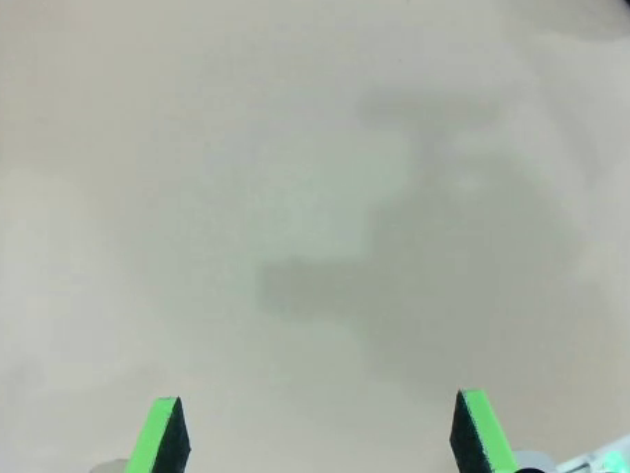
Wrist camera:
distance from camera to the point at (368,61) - 28.9 centimeters
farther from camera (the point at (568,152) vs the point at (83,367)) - The point at (83,367)
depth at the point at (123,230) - 31.5 centimeters
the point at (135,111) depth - 30.3 centimeters
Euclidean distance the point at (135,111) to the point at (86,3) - 9.1 centimeters
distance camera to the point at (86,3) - 29.6 centimeters
